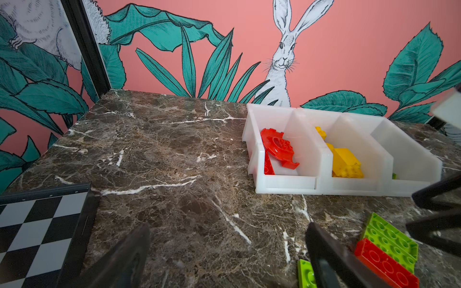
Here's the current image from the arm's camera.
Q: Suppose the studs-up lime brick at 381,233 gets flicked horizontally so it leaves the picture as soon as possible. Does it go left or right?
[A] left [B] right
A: B
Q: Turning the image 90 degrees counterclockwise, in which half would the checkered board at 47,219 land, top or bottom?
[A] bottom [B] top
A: A
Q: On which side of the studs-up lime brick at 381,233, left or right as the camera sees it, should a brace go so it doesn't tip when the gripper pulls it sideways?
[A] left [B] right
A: A
